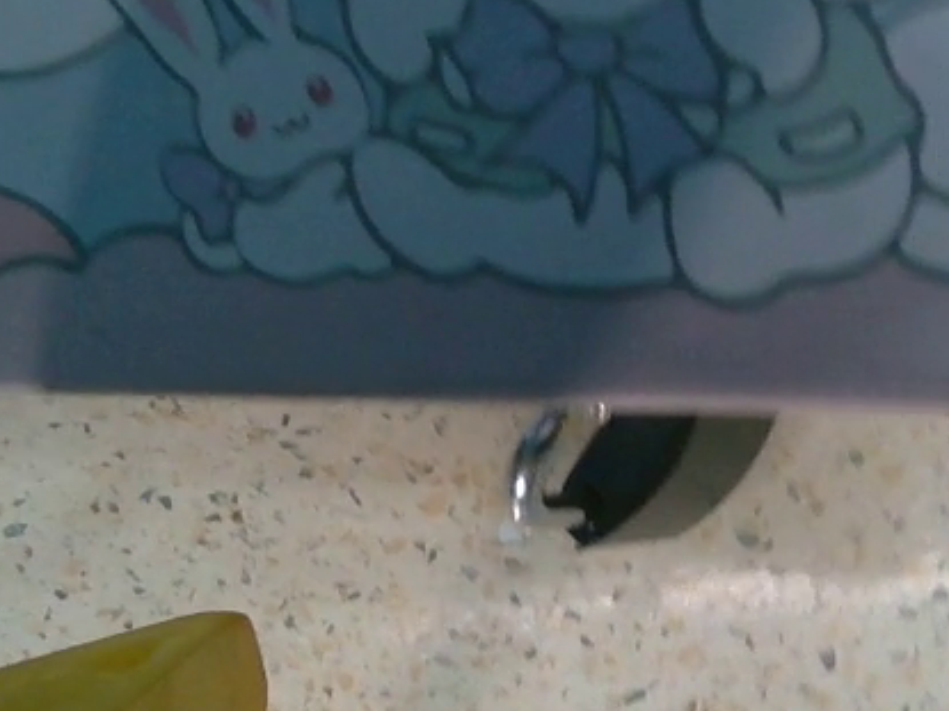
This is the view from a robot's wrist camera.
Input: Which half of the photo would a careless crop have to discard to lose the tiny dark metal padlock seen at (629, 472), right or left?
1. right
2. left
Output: 1. right
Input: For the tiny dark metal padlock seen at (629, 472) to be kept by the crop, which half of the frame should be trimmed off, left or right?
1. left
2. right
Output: 1. left
